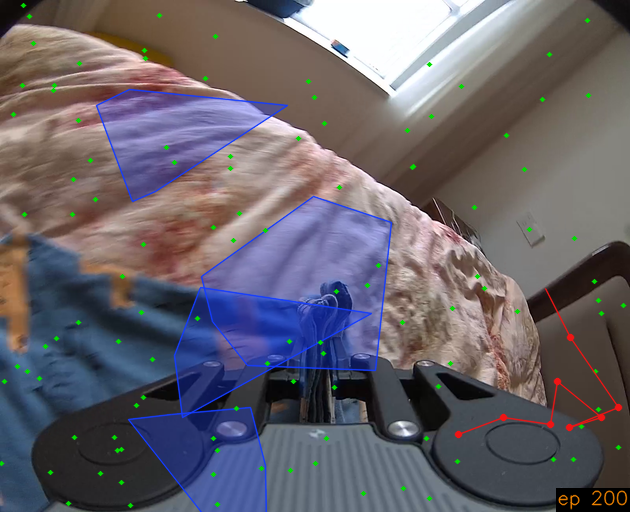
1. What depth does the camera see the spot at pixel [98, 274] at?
0.169 m.
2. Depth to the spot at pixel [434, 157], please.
1.484 m.
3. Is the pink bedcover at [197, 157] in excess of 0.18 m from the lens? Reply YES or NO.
YES.
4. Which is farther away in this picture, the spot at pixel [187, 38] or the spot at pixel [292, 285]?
The spot at pixel [187, 38].
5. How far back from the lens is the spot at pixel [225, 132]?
0.300 m.
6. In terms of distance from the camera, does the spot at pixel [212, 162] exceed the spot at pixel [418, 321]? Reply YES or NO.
NO.
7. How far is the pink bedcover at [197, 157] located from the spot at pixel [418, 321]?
0.343 m.
